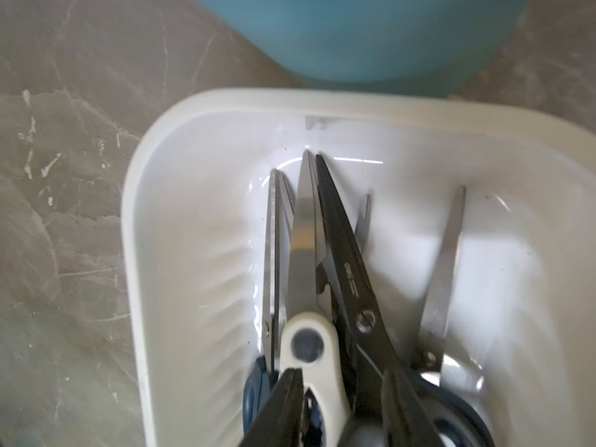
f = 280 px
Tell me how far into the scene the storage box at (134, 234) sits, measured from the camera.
10.9 cm
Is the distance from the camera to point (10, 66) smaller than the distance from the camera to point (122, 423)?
Yes
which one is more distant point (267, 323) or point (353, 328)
Point (267, 323)
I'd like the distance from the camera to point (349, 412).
11.5 cm
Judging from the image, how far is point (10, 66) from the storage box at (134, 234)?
21.5 cm
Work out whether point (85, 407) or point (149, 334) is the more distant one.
Point (85, 407)
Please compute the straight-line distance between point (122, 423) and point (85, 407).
4.8 cm
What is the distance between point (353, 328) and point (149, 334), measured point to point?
8.5 cm
